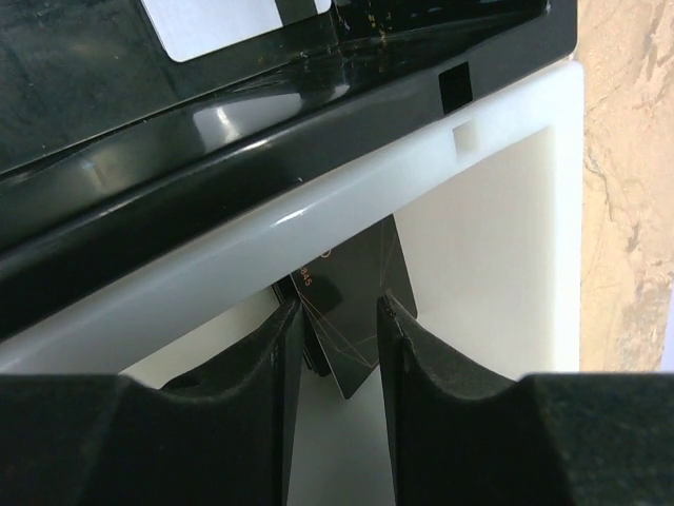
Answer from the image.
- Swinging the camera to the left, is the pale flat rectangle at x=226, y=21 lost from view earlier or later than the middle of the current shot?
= later
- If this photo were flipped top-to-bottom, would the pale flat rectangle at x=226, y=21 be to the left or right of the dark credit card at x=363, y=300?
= left
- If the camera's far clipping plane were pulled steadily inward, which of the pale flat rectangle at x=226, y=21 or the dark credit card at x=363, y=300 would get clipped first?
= the dark credit card
